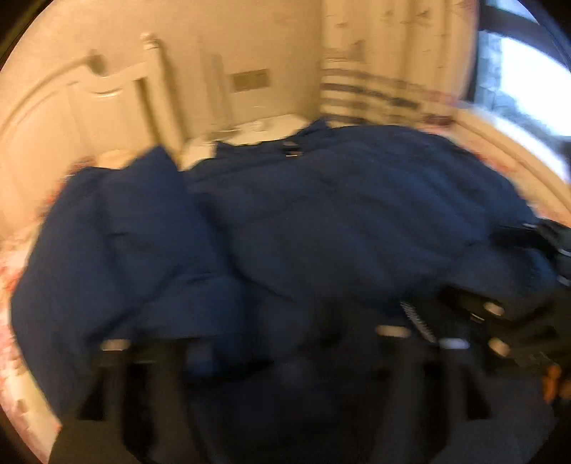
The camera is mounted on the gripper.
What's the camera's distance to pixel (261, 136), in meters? The camera is 0.799 m from pixel (261, 136).
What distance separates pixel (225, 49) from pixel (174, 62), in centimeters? That's roughly 21.5 cm.
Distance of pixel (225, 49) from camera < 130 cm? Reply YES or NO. YES
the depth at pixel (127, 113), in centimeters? It's 63.4 cm away.
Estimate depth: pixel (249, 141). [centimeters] Pixel (249, 141) sits about 77.6 cm away.
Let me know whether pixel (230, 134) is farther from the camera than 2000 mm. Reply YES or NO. NO
